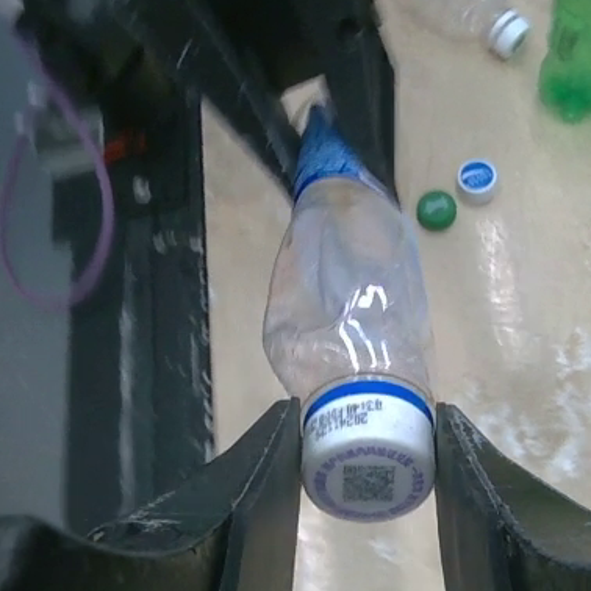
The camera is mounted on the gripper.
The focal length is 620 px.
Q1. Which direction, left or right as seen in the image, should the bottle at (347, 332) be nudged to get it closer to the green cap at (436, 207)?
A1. right

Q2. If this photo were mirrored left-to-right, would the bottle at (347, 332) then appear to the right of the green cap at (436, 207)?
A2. yes

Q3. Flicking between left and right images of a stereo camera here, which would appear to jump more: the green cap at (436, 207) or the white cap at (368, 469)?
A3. the white cap

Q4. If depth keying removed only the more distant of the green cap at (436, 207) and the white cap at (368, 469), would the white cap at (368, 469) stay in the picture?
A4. yes

